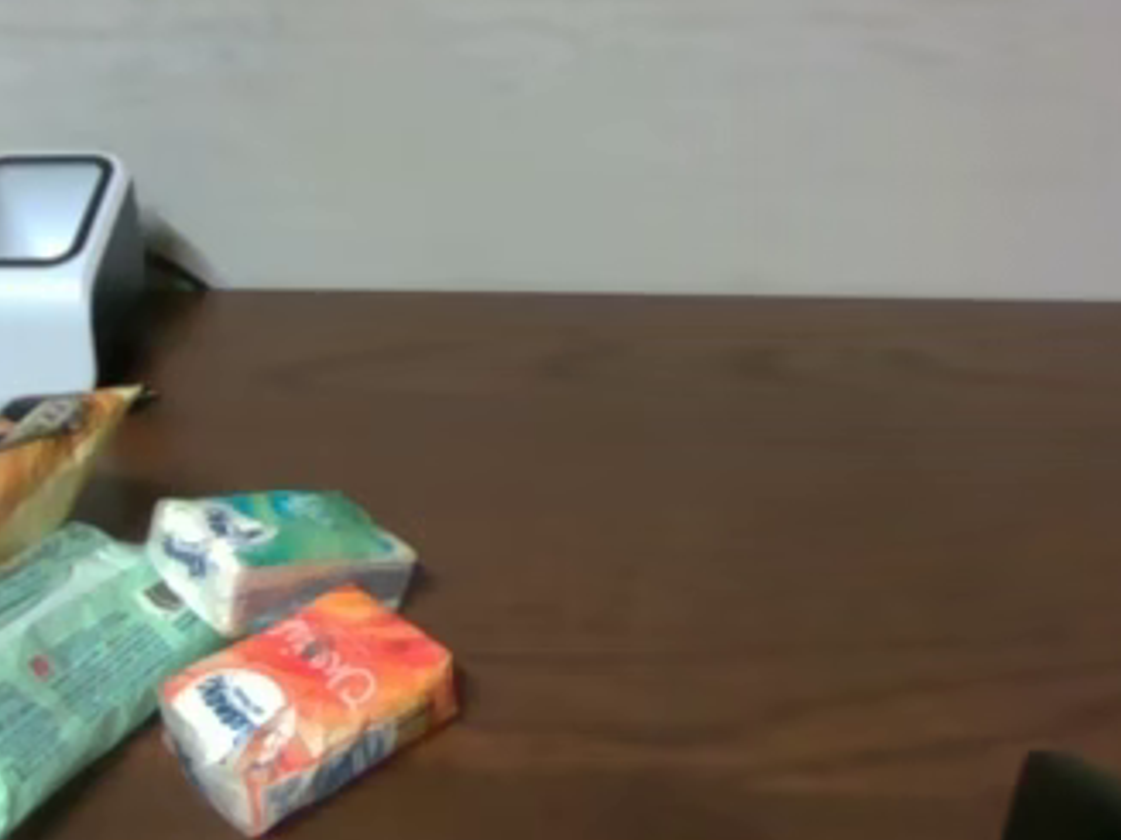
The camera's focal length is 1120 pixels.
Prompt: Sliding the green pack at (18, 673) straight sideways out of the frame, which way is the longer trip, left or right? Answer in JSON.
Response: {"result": "right"}

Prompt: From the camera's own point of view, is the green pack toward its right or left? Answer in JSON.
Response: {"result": "left"}

